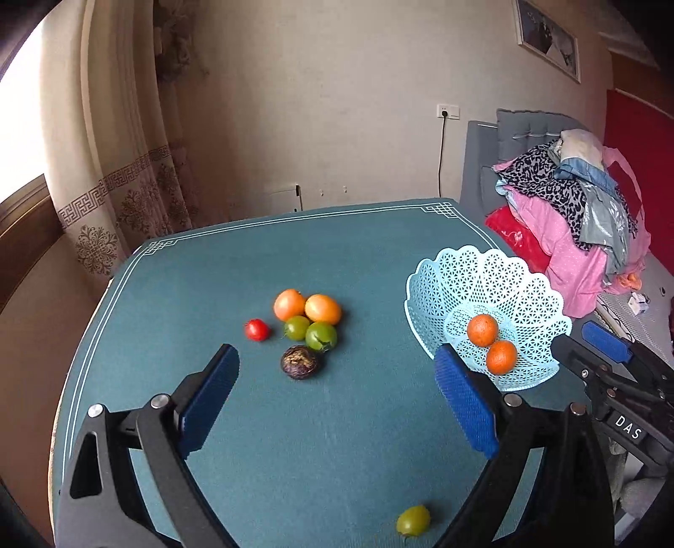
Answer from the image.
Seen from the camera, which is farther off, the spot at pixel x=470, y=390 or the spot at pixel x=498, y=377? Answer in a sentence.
Seen from the camera, of the spot at pixel x=470, y=390 and the spot at pixel x=498, y=377 the further one is the spot at pixel x=498, y=377.
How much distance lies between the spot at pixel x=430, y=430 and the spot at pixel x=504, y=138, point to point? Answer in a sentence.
The real-world distance between the spot at pixel x=430, y=430 and the spot at pixel x=504, y=138 is approximately 68.4 in.
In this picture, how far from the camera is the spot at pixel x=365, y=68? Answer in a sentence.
Measured from the camera, the spot at pixel x=365, y=68 is 41.2 in away.
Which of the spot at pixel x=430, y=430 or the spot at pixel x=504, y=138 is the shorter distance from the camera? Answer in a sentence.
Of the spot at pixel x=504, y=138 and the spot at pixel x=430, y=430, the one nearer the lens is the spot at pixel x=430, y=430.
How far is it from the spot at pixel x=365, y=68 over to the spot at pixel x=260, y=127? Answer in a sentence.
The segment joining the spot at pixel x=365, y=68 and the spot at pixel x=260, y=127 has a length of 25.7 in.
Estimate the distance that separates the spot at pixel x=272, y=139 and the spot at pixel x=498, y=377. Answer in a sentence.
A straight line from the spot at pixel x=272, y=139 to the spot at pixel x=498, y=377 would be 54.7 in long.
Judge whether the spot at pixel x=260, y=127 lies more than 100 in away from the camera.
no
